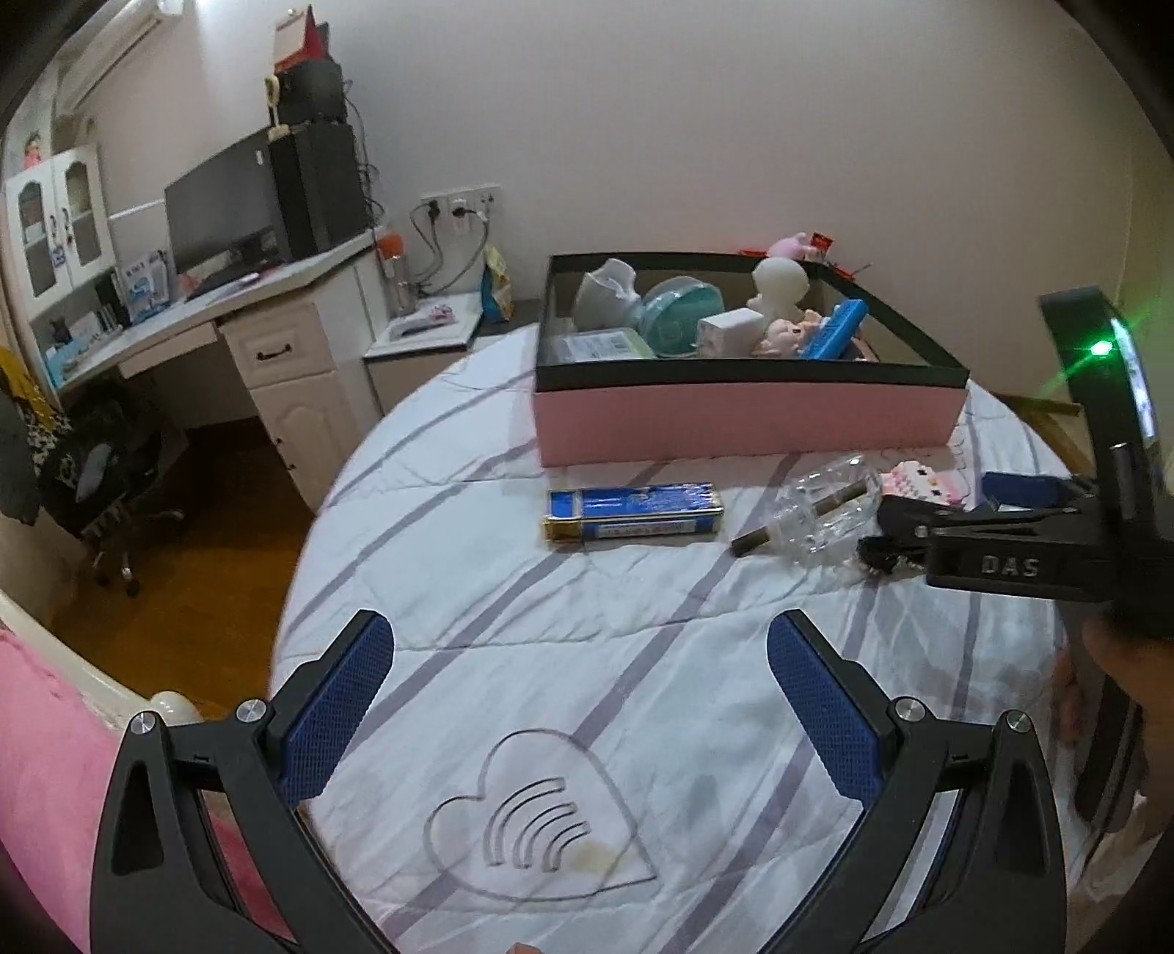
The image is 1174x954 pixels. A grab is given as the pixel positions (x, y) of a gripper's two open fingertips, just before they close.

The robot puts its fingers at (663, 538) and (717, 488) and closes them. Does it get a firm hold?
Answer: No

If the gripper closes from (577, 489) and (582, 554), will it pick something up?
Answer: Yes

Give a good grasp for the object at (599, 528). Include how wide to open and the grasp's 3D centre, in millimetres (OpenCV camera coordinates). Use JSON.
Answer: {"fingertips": [[534, 518], [730, 511]], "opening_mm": 89, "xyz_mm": [26, 15, 201]}

